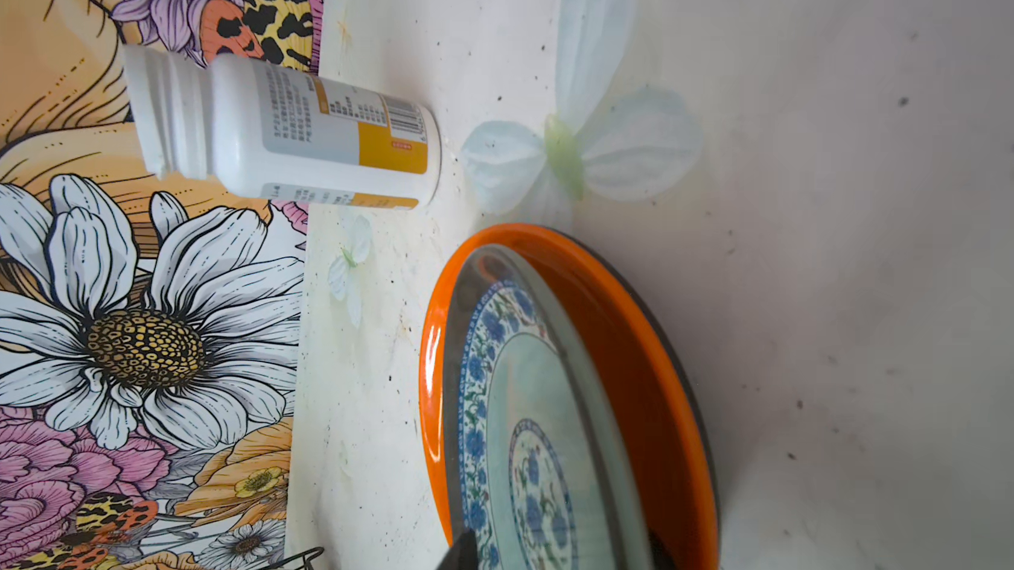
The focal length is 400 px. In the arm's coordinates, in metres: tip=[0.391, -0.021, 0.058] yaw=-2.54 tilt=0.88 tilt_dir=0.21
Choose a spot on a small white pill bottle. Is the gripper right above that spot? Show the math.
Small white pill bottle: at (294, 137)
Where the gripper would land: (662, 479)
Gap right in the image ≈ -0.128 m
Gap up in the image ≈ 0.106 m
Image right, in the arm's axes = (cos(yaw), sin(yaw)) = (cos(-2.54), sin(-2.54)) = (-0.824, -0.566)
Image up, in the arm's axes = (-sin(yaw), cos(yaw)) = (0.566, -0.824)
Move = gap right * image right + gap up * image up = -0.128 * (-0.824, -0.566) + 0.106 * (0.566, -0.824) = (0.165, -0.015) m
Goal = tip + move = (0.391, -0.021) + (0.165, -0.015) = (0.556, -0.036) m
Distance to move = sqrt(0.165^2 + (-0.015)^2) = 0.166 m
Lined up (within 0.02 m)? 0.166 >= 0.02, so no
